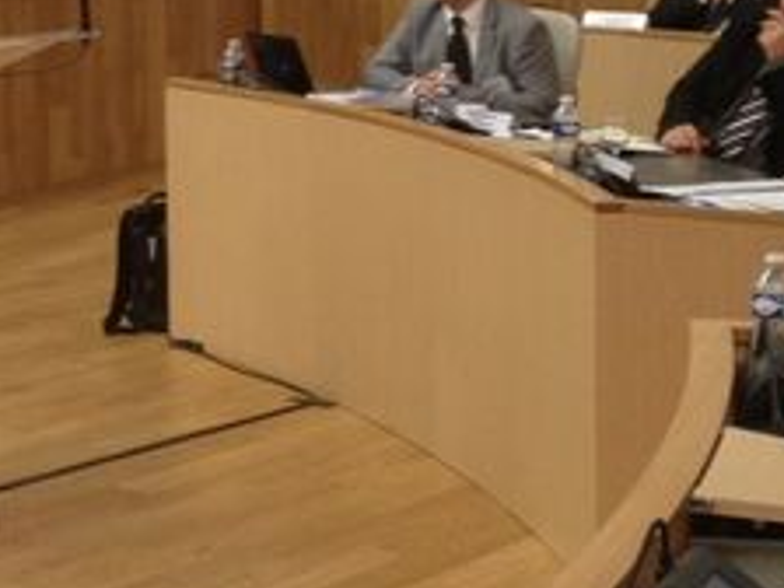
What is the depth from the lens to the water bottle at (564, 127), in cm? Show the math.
Opposite edges: (565, 93), (569, 170)
True size across the line of sight ≈ 19.0 cm
Size in pixels = √((569 − 565)² + (170 − 93)²) = 77 px
Focal length ≈ 2070 px
Depth = focal length × true size / size in pixels = 2070 × 19.0 / 77 = 510.8 cm
